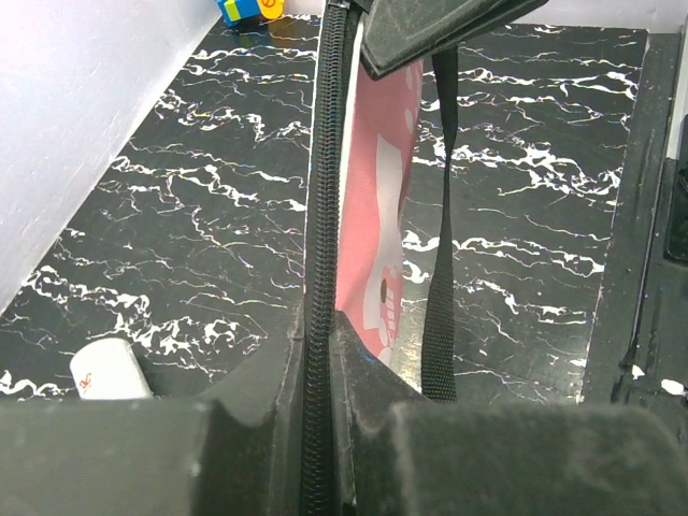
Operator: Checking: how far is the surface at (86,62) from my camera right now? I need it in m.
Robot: Approx. 0.663 metres
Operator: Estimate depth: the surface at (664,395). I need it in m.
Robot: Approx. 0.421 metres
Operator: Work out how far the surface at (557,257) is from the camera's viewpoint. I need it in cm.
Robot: Approx. 50.2 centimetres
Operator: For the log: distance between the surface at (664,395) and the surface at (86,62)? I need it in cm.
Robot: Approx. 81.4 centimetres
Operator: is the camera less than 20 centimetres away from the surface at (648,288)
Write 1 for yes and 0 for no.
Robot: 0
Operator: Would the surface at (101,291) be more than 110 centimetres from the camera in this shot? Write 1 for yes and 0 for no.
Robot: 0
